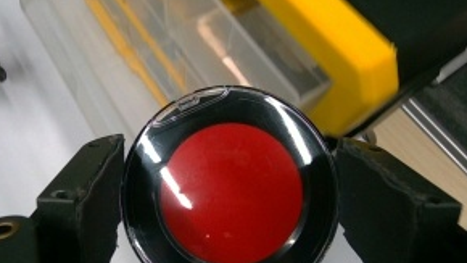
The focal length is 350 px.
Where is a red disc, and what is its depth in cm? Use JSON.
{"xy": [231, 200], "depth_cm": 8.2}
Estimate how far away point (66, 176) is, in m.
0.074
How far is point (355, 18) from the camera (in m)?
0.136
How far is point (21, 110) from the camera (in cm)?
45.8
